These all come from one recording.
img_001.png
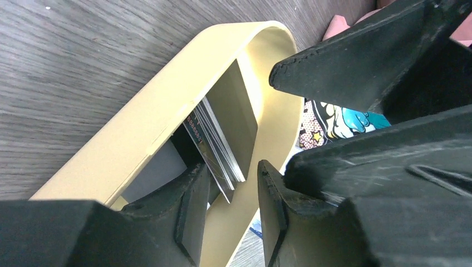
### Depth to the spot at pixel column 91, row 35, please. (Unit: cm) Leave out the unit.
9.6

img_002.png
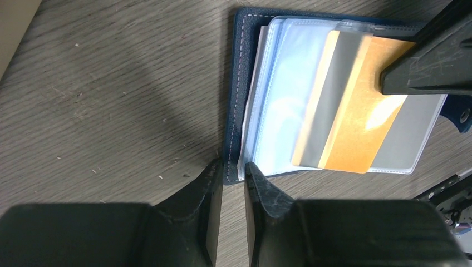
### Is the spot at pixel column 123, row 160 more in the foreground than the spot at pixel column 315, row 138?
yep

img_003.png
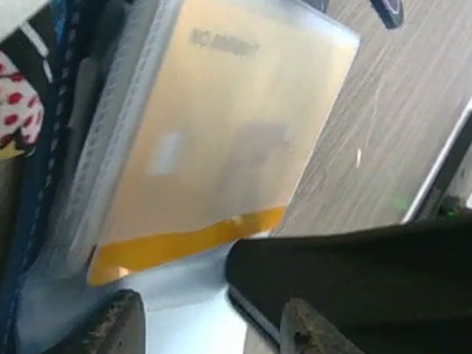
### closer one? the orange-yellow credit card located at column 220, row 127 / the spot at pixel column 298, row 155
orange-yellow credit card located at column 220, row 127

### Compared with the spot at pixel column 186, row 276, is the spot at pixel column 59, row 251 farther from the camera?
nope

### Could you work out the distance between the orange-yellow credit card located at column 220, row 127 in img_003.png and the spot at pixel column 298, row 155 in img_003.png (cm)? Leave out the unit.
4.1

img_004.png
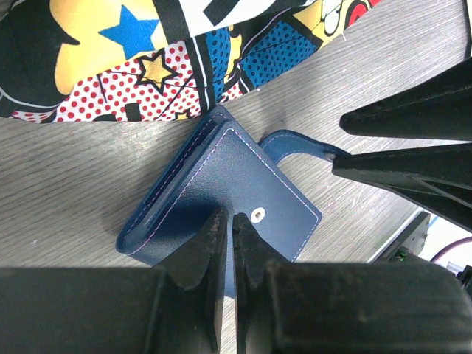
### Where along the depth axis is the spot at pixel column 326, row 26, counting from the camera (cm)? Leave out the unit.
17.9

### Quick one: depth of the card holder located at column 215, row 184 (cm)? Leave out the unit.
14.0

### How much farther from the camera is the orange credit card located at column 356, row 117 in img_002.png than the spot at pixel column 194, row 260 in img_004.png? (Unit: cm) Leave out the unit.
5.8

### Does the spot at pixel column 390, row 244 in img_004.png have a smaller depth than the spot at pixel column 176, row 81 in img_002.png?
nope

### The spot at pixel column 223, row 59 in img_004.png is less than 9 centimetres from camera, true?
nope

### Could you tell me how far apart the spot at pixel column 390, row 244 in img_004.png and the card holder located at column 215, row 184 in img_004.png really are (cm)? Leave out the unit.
32.7

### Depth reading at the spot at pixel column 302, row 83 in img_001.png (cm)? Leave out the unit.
13.0

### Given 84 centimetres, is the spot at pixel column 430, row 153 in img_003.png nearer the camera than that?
yep

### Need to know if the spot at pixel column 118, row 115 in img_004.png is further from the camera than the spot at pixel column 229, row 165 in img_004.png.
nope

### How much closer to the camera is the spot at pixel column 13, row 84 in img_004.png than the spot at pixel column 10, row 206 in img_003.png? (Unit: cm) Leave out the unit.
3.0

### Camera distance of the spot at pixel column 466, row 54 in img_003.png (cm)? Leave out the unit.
38.8

